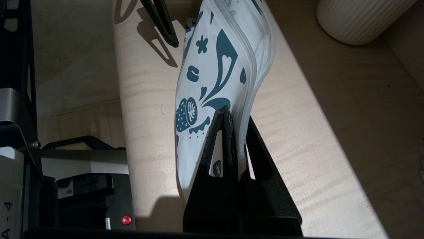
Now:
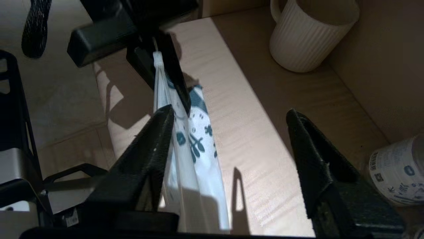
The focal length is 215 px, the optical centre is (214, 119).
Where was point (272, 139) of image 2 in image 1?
[312, 112]
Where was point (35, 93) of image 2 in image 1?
[51, 61]
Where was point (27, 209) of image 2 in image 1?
[13, 156]
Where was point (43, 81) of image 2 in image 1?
[60, 51]
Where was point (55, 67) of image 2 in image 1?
[74, 39]
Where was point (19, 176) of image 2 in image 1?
[10, 118]
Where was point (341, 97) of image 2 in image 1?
[398, 79]
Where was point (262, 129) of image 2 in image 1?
[301, 99]
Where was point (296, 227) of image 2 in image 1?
[338, 222]
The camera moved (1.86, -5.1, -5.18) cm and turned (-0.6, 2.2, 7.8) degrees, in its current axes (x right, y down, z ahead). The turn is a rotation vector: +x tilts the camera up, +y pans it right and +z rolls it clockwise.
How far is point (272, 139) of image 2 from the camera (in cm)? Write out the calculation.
Same point in image 1: (312, 112)
Lens distortion: small
Corrected for the turn = (312, 112) rotated by (0.6, -2.2, -7.8) degrees = (300, 97)
Parallax in y = 97 - 139 = -42 px
Pixels from centre = 97 - 119 = -22 px
Depth = (focal length * move down - pixels from centre * move ahead) / parallax = (215 * (-5.1) - (-22) * (-5.18)) / (-42) = (-1096.5 - 113.96) / (-42) = -1210.46 / (-42) = 28.8 cm
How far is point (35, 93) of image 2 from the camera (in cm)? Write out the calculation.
Same point in image 1: (51, 61)
Lens distortion: small
Corrected for the turn = (51, 61) rotated by (0.6, -2.2, -7.8) degrees = (30, 81)
Parallax in y = 81 - 93 = -12 px
Pixels from centre = 81 - 119 = -38 px
Depth = (focal length * move down - pixels from centre * move ahead) / parallax = (215 * (-5.1) - (-38) * (-5.18)) / (-12) = (-1096.5 - 196.84) / (-12) = -1293.34 / (-12) = 107.8 cm
